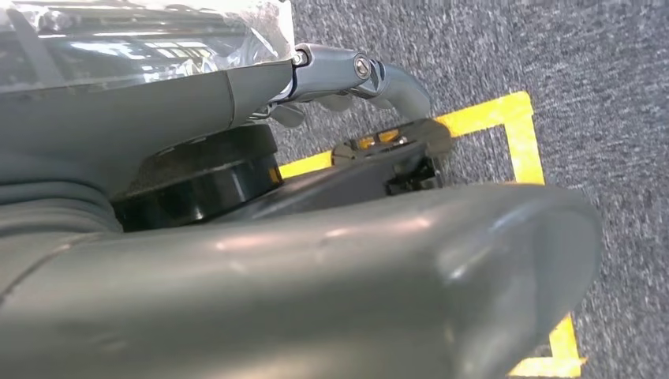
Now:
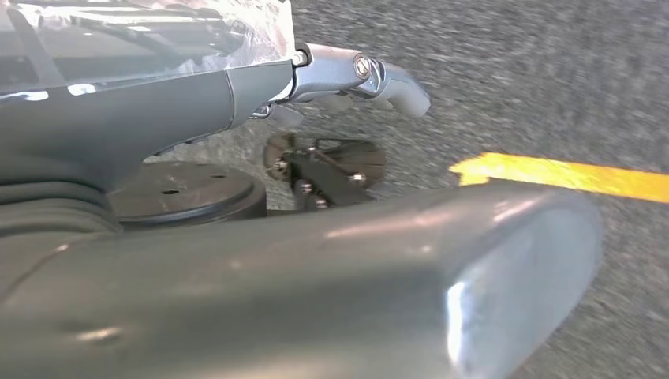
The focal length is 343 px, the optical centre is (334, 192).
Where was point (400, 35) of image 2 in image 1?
[376, 38]
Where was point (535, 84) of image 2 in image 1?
[521, 22]
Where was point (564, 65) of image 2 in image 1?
out of view
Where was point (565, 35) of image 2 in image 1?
out of view
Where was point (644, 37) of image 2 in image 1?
out of view
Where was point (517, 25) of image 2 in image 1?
out of view
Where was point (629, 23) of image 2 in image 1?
out of view
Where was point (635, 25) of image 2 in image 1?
out of view
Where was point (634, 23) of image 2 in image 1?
out of view
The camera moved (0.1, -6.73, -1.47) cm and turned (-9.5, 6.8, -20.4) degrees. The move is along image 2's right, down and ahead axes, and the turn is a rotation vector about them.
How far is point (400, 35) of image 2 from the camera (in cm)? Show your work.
Same point in image 1: (376, 38)
Lens distortion: small
Without the rotation = (376, 38) rotated by (9.5, -6.8, 20.4) degrees = (403, -12)
Disparity in y = -12 − 35 = -47 px
Pixels from centre = -12 − 192 = -204 px
Depth = (focal length × move down − pixels from centre × move ahead) ÷ disparity = (343 × (-6.73) − (-204) × (-1.47)) ÷ (-47) = (-2308.39 − 299.88) ÷ (-47) = -2608.27 ÷ (-47) = 55.5 cm
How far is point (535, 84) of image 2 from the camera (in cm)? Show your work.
Same point in image 1: (521, 22)
Lens distortion: small
Without the rotation = (521, 22) rotated by (9.5, -6.8, 20.4) degrees = (541, 34)
Disparity in y = 34 − 84 = -50 px
Pixels from centre = 34 − 192 = -158 px
Depth = (focal length × move down − pixels from centre × move ahead) ÷ disparity = (343 × (-6.73) − (-158) × (-1.47)) ÷ (-50) = (-2308.39 − 232.26) ÷ (-50) = -2540.65 ÷ (-50) = 50.8 cm
